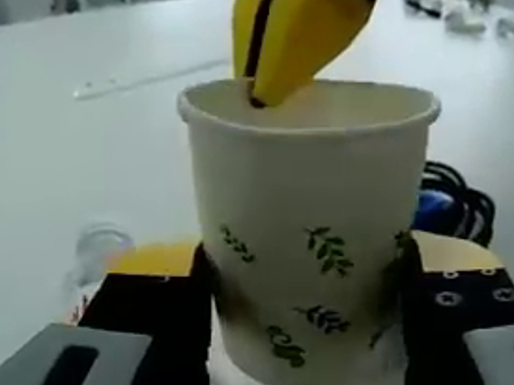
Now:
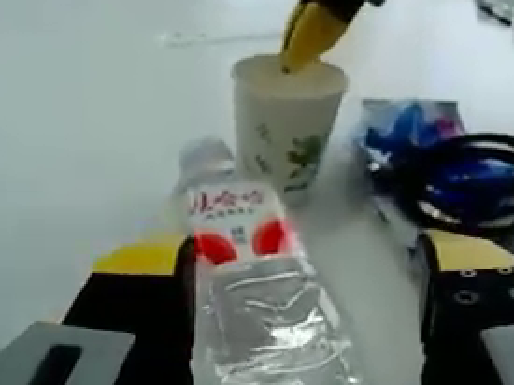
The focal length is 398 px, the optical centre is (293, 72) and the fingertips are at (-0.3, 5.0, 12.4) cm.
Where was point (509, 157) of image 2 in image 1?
[441, 187]
